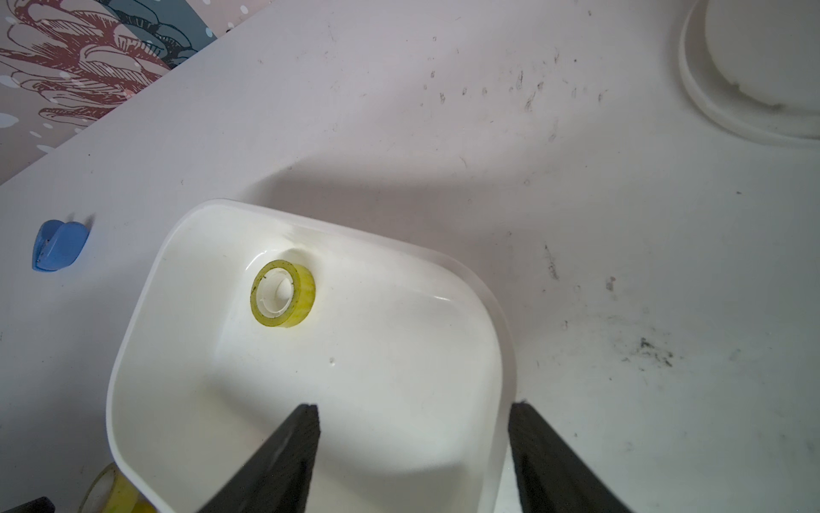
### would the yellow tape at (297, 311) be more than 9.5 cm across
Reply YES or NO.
NO

